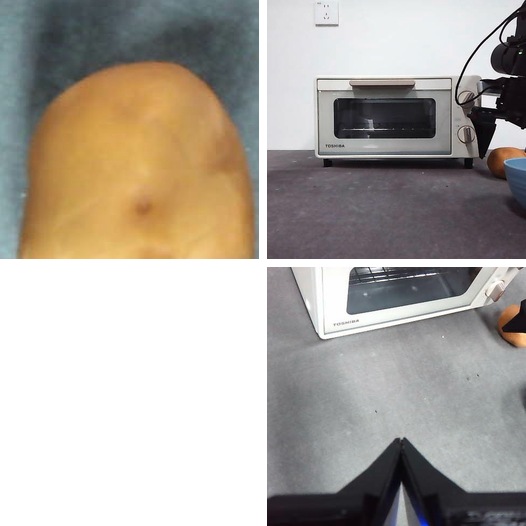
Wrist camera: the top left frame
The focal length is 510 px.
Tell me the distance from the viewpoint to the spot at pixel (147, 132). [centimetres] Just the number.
11
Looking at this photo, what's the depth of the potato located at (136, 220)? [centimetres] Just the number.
10
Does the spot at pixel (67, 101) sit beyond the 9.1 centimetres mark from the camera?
Yes
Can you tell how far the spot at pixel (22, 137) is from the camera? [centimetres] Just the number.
16
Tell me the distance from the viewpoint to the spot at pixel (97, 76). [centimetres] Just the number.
12
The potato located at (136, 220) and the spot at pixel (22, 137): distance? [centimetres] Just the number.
7
